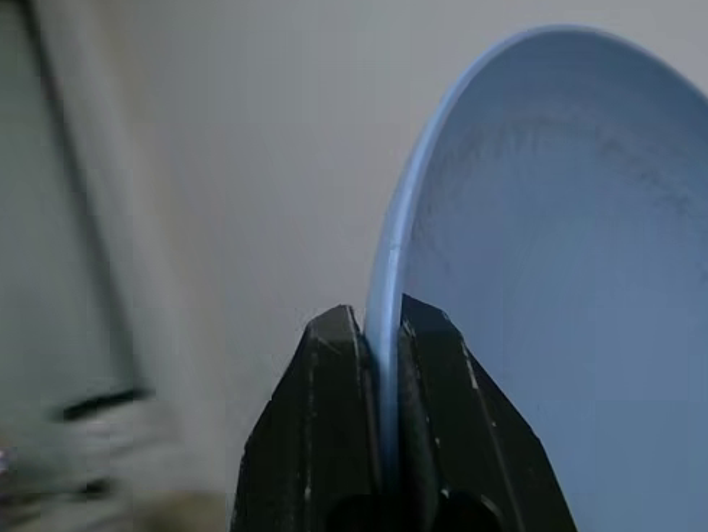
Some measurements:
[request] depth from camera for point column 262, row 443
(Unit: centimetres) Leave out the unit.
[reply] 6.3
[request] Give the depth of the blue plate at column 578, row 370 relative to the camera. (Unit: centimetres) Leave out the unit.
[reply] 14.3
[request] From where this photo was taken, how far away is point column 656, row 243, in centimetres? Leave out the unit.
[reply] 17.6
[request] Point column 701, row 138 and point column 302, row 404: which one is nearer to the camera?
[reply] point column 302, row 404
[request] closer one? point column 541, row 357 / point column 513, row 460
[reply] point column 513, row 460
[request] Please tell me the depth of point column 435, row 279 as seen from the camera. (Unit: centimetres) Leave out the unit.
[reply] 11.7
